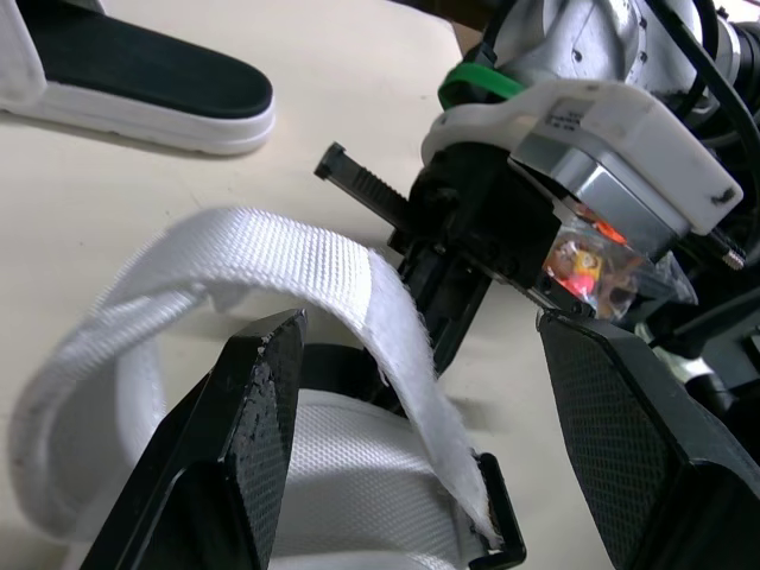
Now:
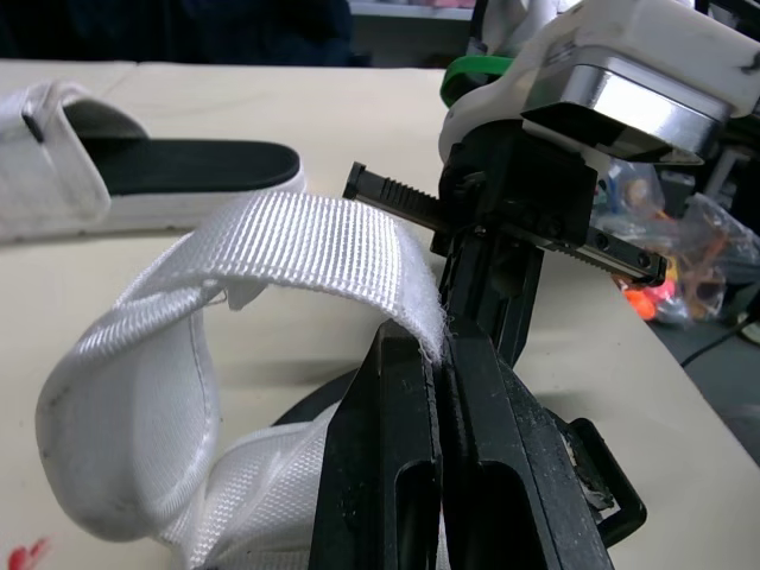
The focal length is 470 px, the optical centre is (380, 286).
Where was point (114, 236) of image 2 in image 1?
[45, 126]
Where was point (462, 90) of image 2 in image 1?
[461, 98]
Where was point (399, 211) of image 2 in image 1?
[368, 203]
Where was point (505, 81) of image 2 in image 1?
[504, 112]
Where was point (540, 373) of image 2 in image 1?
[457, 381]
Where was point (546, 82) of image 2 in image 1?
[542, 142]
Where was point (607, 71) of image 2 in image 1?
[599, 165]
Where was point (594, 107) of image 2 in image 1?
[578, 194]
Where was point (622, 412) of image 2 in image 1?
[516, 429]
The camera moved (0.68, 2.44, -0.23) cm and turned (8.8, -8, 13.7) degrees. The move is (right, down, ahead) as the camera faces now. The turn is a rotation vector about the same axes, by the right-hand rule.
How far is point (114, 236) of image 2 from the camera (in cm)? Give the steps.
In image 1: (45, 126)
Lens distortion: small
With the camera's turn undone = (45, 126) rotated by (-8.8, 8, -13.7) degrees = (126, 279)
Disparity in y = 279 - 236 = 43 px
Pixels from centre = 279 - 286 = -7 px
Depth = (focal length * move down - pixels from centre * move ahead) / disparity = (470 * 2.44 - (-7) * (-0.23)) / 43 = (1146.8 - 1.61) / 43 = 1145.19 / 43 = 26.6 cm
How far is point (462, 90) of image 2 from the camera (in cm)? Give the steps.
In image 1: (461, 98)
Lens distortion: small
With the camera's turn undone = (461, 98) rotated by (-8.8, 8, -13.7) degrees = (486, 152)
Disparity in y = 152 - 90 = 62 px
Pixels from centre = 152 - 286 = -134 px
Depth = (focal length * move down - pixels from centre * move ahead) / disparity = (470 * 2.44 - (-134) * (-0.23)) / 62 = (1146.8 - 30.82) / 62 = 1115.98 / 62 = 18.0 cm
